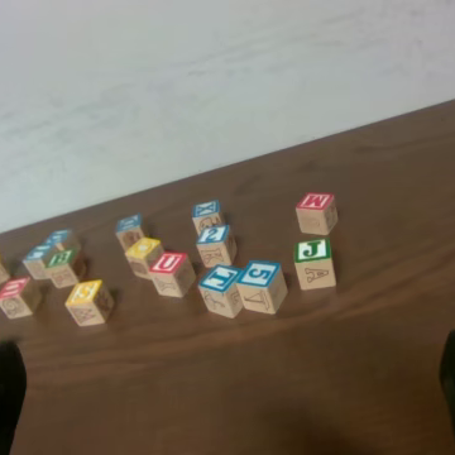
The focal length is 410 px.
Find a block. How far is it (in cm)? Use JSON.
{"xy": [317, 215], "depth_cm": 39.8}
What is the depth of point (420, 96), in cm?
59.6
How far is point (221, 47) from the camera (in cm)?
54.3
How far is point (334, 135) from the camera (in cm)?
60.5
